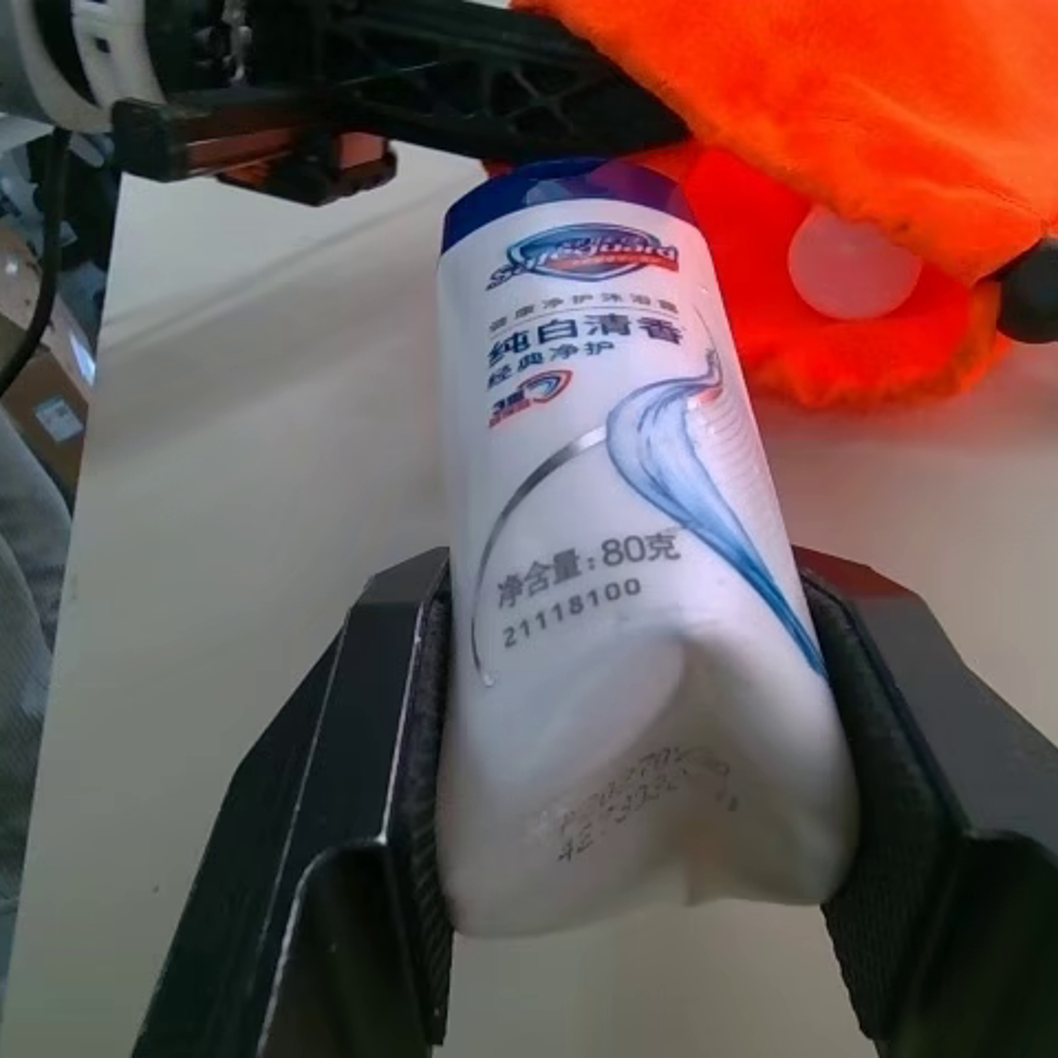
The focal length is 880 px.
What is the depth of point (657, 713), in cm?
6.2
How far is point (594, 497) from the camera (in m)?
0.072
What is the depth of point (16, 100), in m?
0.189
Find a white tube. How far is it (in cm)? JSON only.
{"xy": [642, 737], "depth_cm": 6.3}
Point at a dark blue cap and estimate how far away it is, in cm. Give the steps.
Position in the image: (574, 177)
Edge pixels: (448, 211), (676, 184)
Apparent size = sqrt((676 - 448)^2 + (211 - 184)^2) = 230 px
Real size: about 3.0 cm
Distance from the camera = focal length * real size / apparent size = 880 * 3.0 / 230 = 11.5 cm
